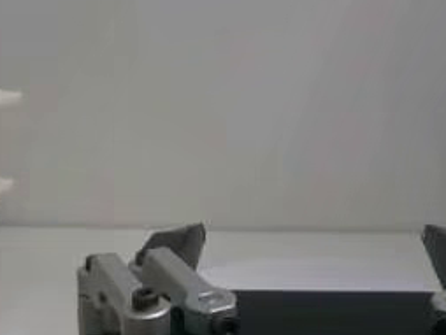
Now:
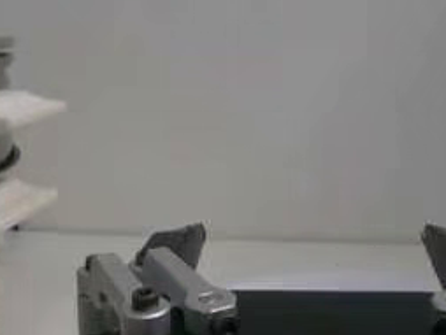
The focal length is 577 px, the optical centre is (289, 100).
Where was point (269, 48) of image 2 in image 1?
[239, 40]
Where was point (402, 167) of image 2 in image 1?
[373, 157]
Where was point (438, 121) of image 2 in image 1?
[407, 111]
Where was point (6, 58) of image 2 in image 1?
out of view
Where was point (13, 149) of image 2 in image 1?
out of view
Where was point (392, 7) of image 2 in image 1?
out of view
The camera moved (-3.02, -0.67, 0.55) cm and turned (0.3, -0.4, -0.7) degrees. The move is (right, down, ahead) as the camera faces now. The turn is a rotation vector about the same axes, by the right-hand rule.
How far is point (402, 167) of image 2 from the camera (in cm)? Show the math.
In image 1: (373, 157)
Lens distortion: small
Without the rotation = (373, 157) rotated by (-0.3, 0.4, 0.7) degrees = (376, 161)
Shift in x = 376 - 402 = -26 px
Pixels from centre = 376 - 289 = 87 px
Depth = (focal length × move right - pixels from centre × move ahead) / shift = (577 × (-3.02) - 87 × 0.55) / (-26) = (-1742.54 - 47.85) / (-26) = -1790.39 / (-26) = 68.9 cm
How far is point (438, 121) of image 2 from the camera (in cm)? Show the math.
In image 1: (407, 111)
Lens distortion: small
Without the rotation = (407, 111) rotated by (-0.3, 0.4, 0.7) degrees = (411, 116)
Shift in x = 411 - 438 = -27 px
Pixels from centre = 411 - 289 = 122 px
Depth = (focal length × move right - pixels from centre × move ahead) / shift = (577 × (-3.02) - 122 × 0.55) / (-27) = (-1742.54 - 67.1) / (-27) = -1809.64 / (-27) = 67.0 cm
